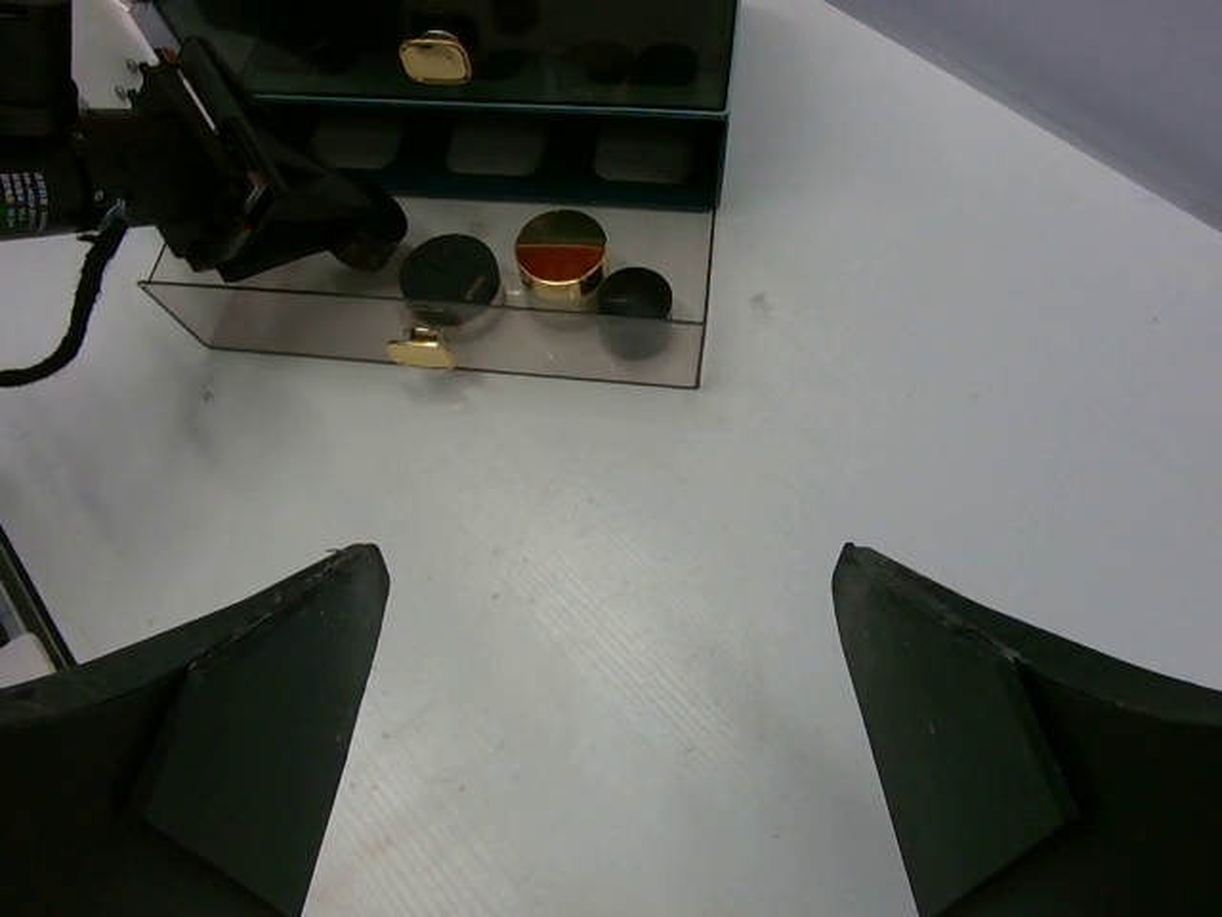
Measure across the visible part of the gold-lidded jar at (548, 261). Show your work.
Physical size ≈ 5.2 cm
Edges: (518, 261), (606, 261)
Size in pixels = 606 - 518 = 88 px
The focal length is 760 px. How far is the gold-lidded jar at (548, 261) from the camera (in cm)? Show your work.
Depth = focal length * physical size / size in pixels = 760 * 5.2 / 88 = 44.9 cm
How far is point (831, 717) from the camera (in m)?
0.37
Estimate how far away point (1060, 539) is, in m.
0.40
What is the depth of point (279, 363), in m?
0.48
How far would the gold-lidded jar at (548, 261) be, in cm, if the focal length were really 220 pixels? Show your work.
Depth = focal length * physical size / size in pixels = 220 * 5.2 / 88 = 13.0 cm
